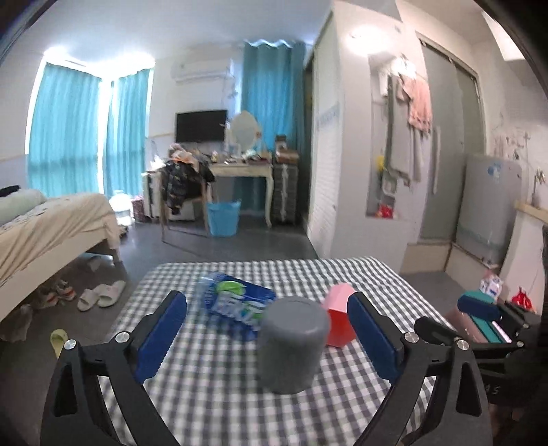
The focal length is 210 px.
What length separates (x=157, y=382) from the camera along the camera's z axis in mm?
179

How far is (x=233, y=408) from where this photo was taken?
0.166 metres

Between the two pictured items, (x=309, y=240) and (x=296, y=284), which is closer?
(x=296, y=284)

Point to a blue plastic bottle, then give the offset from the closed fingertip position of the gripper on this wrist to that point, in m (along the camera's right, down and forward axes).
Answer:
(236, 302), offset (-0.038, 0.054, 0.137)

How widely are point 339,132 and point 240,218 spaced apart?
172.5cm

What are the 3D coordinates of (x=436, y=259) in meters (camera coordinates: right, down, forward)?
(1.430, 0.203, 1.331)

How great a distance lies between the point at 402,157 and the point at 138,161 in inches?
129.81

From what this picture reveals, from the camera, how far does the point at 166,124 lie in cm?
242.4

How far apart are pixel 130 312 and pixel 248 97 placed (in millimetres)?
2771

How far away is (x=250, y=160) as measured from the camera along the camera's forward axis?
7.372ft

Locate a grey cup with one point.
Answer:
(291, 345)

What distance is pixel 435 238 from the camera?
4.303ft

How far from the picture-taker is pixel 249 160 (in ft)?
7.378

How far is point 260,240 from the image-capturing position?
2012mm

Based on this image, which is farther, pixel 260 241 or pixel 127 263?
pixel 260 241

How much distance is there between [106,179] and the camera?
8.815 ft

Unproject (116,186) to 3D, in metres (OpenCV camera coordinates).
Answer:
(-2.468, -0.807, 2.770)

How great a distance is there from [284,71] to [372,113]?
1846mm

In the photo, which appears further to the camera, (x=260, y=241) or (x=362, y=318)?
(x=260, y=241)
